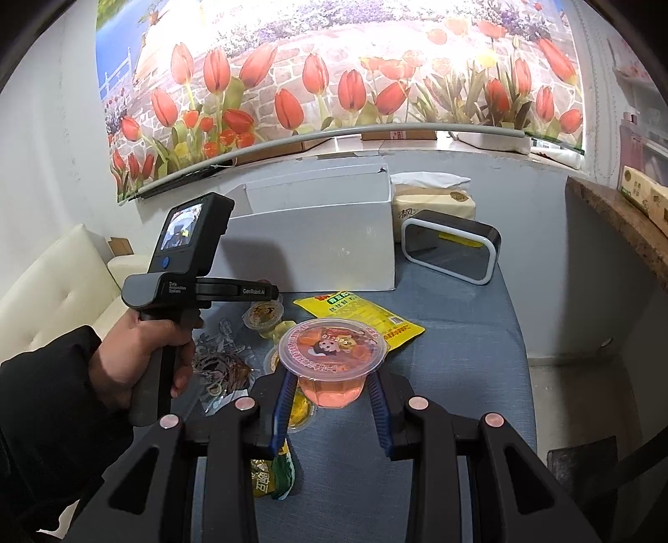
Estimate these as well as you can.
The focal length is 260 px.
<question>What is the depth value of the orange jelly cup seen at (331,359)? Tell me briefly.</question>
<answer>11 centimeters from the camera.</answer>
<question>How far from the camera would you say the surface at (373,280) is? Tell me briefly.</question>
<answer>That's 32 centimeters.</answer>
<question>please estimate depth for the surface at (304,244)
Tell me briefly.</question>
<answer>Looks like 30 centimeters.</answer>
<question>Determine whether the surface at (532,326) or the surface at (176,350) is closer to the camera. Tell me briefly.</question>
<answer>The surface at (176,350) is nearer.</answer>
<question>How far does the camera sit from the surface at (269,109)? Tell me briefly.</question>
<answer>About 46 centimeters from the camera.</answer>
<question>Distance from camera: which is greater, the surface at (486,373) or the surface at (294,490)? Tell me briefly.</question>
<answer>I think the surface at (486,373).</answer>
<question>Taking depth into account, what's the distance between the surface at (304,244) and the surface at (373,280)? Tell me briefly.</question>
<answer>Around 10 centimeters.</answer>
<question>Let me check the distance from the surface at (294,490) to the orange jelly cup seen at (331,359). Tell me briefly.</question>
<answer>They're about 14 centimeters apart.</answer>
